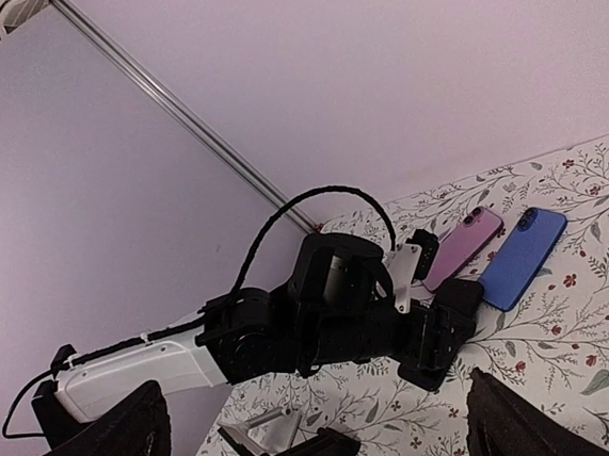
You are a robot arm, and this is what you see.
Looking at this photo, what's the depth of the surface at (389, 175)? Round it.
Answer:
Looks like 69 centimetres.
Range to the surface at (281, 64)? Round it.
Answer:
About 59 centimetres.
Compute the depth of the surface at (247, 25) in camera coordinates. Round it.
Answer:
About 55 centimetres.
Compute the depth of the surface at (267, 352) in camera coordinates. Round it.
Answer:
29 centimetres, roughly.
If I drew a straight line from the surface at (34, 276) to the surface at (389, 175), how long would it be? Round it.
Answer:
My estimate is 74 centimetres.
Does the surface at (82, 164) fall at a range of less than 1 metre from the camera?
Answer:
yes
